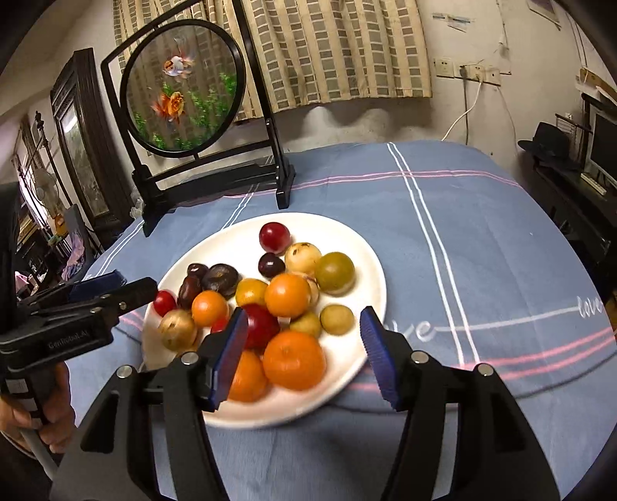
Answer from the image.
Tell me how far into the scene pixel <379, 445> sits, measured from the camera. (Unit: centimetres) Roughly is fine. 12
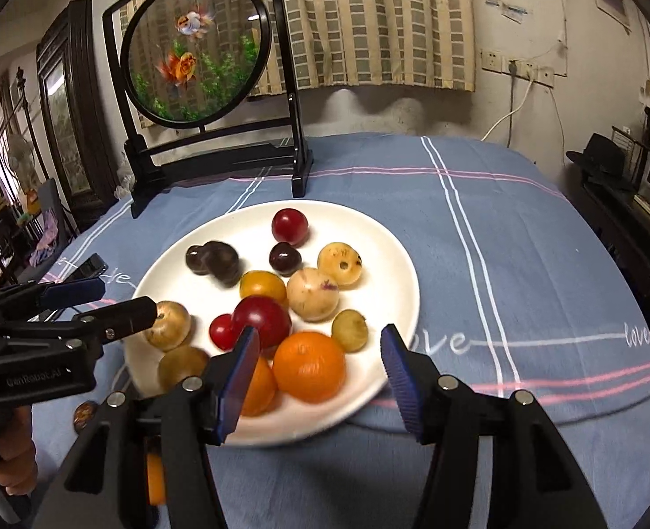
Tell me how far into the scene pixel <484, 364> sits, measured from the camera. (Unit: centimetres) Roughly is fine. 16
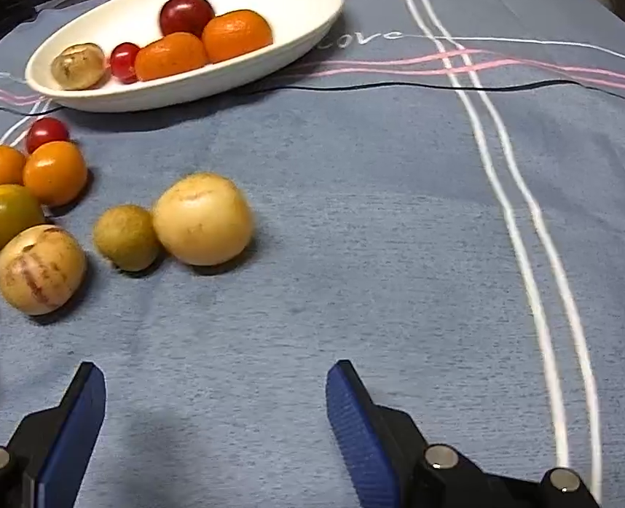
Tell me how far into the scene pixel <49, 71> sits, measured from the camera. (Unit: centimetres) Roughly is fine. 29
